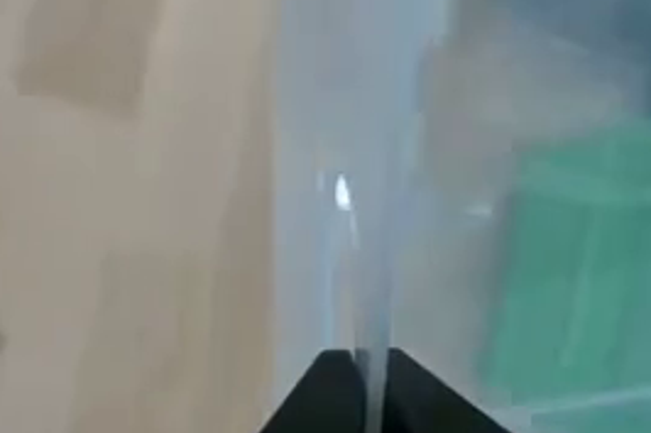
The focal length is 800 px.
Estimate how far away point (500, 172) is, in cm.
24.2
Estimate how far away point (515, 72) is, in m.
0.229
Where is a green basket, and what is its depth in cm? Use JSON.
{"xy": [608, 277], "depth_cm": 26.7}
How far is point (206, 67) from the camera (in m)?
0.326
